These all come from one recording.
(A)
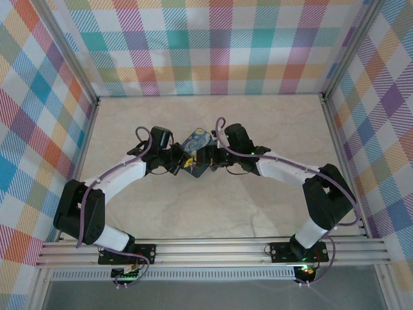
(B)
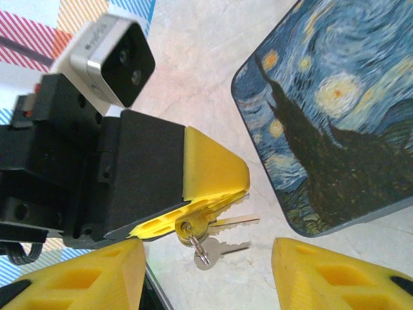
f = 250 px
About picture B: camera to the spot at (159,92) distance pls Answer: About 46.4 cm from the camera.
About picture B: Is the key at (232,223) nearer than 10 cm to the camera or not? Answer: No
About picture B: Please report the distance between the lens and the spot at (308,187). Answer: Approximately 14.0 cm.
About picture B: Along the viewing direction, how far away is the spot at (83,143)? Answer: 11.8 cm from the camera.
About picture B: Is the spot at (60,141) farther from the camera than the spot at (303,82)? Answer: No
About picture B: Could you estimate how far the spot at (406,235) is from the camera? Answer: Maybe 16.3 cm.
